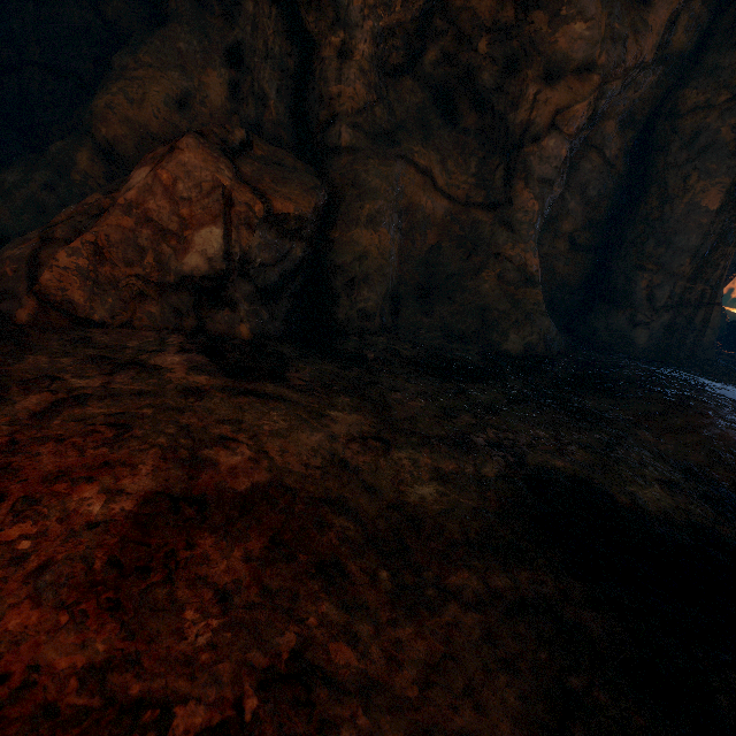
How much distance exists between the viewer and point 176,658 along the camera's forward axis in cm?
81

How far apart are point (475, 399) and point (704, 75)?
5.02 metres

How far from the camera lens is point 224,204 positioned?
231 centimetres

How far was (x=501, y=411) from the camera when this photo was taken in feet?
7.68

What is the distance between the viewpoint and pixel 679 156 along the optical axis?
4461mm

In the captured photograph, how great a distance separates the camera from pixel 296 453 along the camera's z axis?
59.1 inches

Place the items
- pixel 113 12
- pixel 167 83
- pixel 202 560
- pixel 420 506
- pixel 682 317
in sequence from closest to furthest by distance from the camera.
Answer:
pixel 202 560 → pixel 420 506 → pixel 167 83 → pixel 113 12 → pixel 682 317

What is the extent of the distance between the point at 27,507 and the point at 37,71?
5.20 meters

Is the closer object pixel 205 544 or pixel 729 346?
pixel 205 544

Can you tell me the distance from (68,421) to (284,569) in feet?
3.45

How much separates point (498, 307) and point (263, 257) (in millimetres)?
2355

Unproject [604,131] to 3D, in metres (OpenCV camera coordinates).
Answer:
(2.93, -2.93, 4.56)

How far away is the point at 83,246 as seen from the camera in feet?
7.24

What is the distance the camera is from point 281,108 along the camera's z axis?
3564mm

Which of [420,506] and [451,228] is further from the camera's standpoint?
[451,228]

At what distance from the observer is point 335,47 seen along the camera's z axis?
338 centimetres

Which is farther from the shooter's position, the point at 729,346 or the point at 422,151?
the point at 729,346

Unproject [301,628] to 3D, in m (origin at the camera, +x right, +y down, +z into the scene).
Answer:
(-0.17, 0.68, 0.96)

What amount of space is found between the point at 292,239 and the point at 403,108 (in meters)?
2.32

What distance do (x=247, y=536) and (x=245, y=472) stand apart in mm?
261

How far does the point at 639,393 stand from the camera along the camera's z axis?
10.0 feet

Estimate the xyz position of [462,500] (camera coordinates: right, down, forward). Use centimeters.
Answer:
(40, 56, 155)

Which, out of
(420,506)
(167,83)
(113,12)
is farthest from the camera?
(113,12)
